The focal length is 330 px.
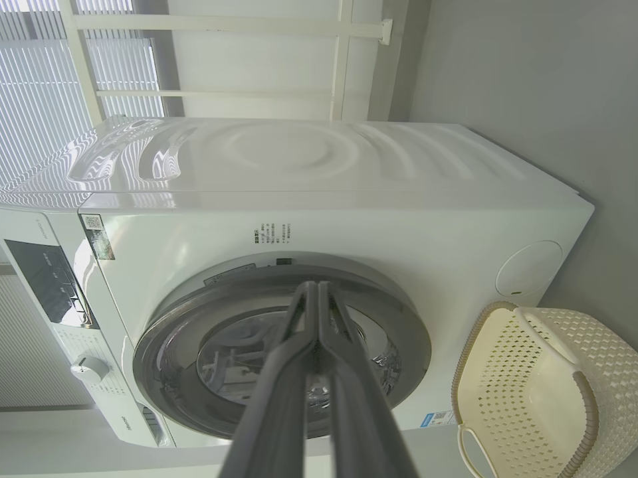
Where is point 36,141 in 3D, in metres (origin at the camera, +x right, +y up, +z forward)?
(-1.109, 0.384, 1.246)

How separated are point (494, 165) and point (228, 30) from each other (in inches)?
38.73

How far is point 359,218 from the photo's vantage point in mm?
421

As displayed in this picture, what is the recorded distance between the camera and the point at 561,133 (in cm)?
55.4

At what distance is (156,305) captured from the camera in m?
0.46

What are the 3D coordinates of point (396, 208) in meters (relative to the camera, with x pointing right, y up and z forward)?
(0.097, 0.039, 0.425)

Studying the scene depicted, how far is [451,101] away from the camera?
35.93 inches

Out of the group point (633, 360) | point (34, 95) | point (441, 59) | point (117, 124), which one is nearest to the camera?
point (633, 360)

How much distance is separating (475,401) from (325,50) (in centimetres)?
115.7

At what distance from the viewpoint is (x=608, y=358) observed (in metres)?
0.40

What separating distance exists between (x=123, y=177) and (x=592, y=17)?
73.1cm

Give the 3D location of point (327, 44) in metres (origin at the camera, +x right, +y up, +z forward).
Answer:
(0.027, 0.669, 1.176)

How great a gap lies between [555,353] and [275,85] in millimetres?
1164

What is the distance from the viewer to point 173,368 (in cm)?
46.5

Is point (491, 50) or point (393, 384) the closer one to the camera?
point (393, 384)

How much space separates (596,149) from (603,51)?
0.451ft

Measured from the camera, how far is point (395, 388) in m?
0.52

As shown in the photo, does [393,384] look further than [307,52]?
No

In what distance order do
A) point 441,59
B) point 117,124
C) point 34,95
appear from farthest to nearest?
point 34,95
point 441,59
point 117,124

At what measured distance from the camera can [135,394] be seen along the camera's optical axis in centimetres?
57.6

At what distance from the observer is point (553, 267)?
1.615 feet

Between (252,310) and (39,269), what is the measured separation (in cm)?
31.1

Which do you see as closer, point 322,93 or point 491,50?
point 491,50
